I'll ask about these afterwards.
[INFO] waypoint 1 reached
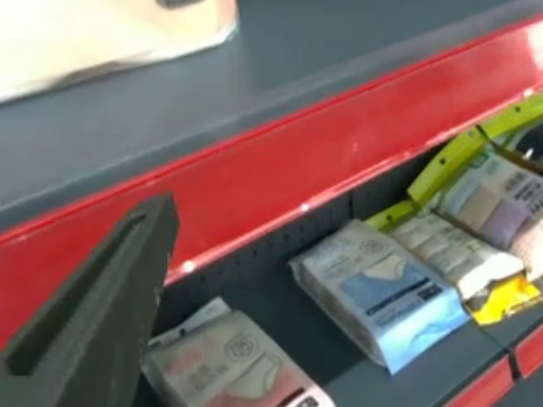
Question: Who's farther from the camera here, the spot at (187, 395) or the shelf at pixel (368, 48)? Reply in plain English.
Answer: My answer is the spot at (187, 395).

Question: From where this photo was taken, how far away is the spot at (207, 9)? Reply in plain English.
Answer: I'd estimate 10.3 in.

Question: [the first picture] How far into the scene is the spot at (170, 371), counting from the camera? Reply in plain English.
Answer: I'd estimate 23.3 in.

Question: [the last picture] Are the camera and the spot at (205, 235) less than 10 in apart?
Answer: yep

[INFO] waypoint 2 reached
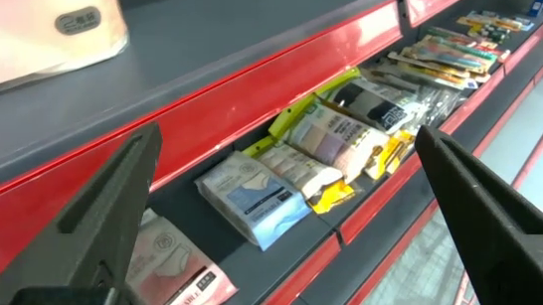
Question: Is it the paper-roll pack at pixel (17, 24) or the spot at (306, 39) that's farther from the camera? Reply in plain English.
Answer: The spot at (306, 39) is the more distant one.

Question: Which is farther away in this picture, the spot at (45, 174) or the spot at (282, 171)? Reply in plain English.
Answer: The spot at (282, 171), by depth.

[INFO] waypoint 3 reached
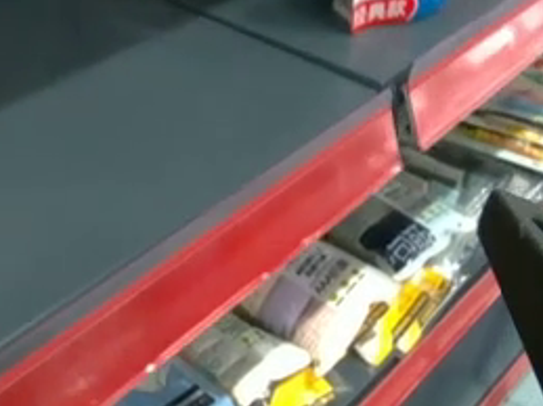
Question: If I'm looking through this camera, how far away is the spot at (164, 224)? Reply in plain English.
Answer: 11.6 in from the camera.

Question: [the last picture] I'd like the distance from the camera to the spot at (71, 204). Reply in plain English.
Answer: I'd estimate 11.9 in.

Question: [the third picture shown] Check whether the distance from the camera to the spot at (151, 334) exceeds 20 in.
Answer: nope

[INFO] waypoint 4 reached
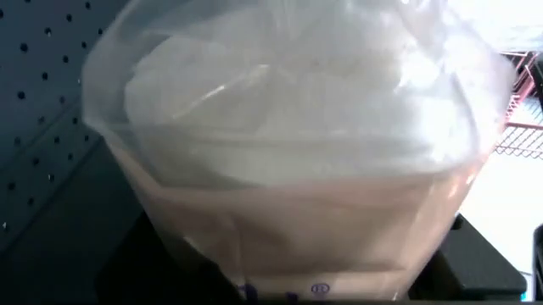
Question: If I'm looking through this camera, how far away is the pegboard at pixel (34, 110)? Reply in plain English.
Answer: Roughly 9.6 in from the viewpoint.

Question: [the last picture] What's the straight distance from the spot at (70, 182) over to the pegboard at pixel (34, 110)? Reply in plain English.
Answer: Estimated: 3.1 in.

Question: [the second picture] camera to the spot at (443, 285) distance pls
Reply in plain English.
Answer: Roughly 40.9 in from the viewpoint.

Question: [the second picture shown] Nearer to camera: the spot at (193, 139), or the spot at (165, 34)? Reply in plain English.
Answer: the spot at (193, 139)

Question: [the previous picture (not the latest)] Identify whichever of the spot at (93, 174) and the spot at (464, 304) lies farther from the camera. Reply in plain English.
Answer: The spot at (464, 304), I'd say.

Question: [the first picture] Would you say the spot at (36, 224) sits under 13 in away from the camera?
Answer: yep

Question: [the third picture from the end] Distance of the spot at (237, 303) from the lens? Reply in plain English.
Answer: 19.8 in, roughly.

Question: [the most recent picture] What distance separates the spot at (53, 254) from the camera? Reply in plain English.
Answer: About 9.5 in.

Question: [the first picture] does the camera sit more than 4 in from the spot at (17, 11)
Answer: yep

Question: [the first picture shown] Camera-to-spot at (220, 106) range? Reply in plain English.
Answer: About 8.7 in from the camera.

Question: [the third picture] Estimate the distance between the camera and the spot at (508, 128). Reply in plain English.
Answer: It's 42.6 in away.

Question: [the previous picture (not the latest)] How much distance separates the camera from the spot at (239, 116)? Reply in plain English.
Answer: It's about 14.5 in away.

